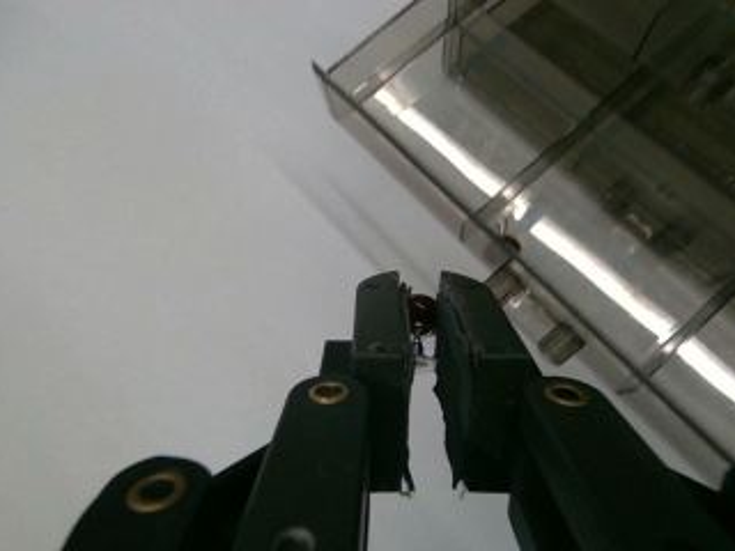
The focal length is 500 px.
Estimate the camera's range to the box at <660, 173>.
About 0.18 meters.

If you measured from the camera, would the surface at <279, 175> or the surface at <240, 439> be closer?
The surface at <240, 439>.

